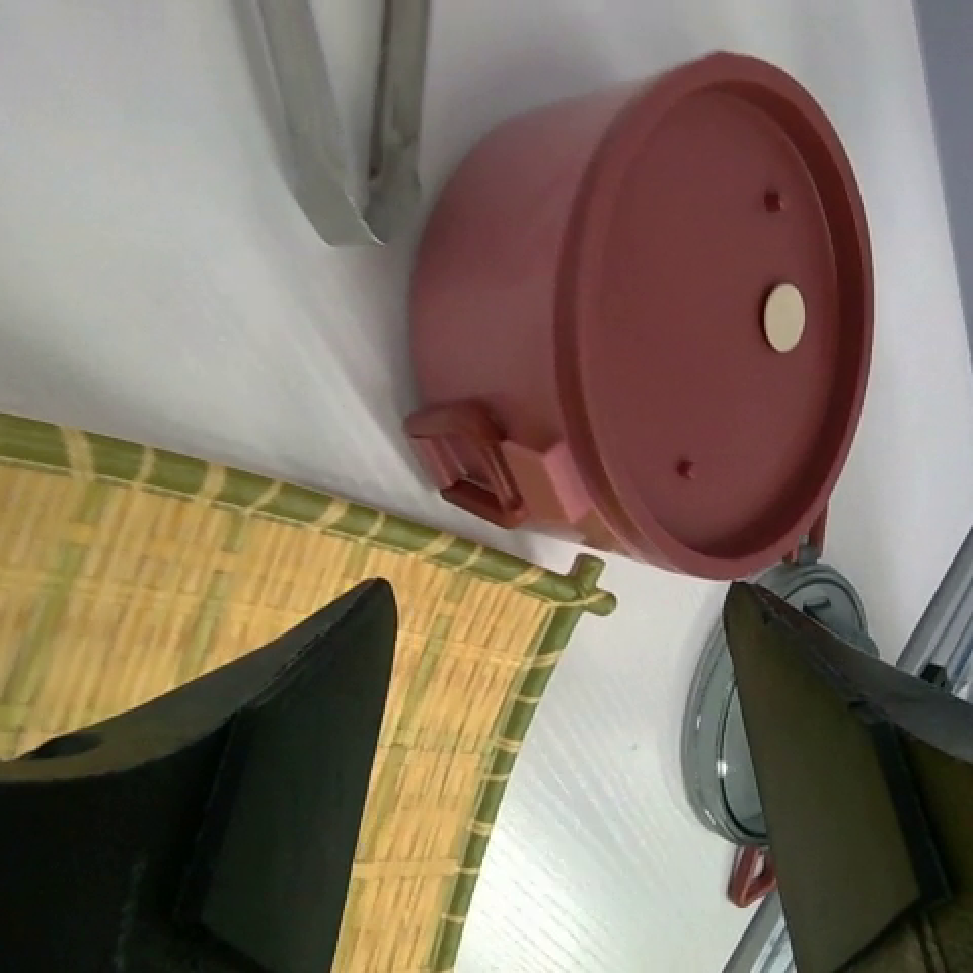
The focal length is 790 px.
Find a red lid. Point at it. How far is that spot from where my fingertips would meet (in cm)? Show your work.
Where the fingertips would meet: pixel (564, 596), depth ≈ 14.9 cm
Red lid: pixel (718, 294), depth ≈ 22.4 cm
Ahead = object depth − fingertip depth = 22.4 − 14.9 = 7.5 cm
Right of the fingertips ≈ 4.3 cm
Down from the fingertips ≈ -7.6 cm
Total distance = √(ahead² + right² + down²) = √(7.5² + 4.3² + (-7.6)²) = 11.5 cm
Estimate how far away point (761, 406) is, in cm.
24.6
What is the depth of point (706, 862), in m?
0.38
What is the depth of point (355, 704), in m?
0.12
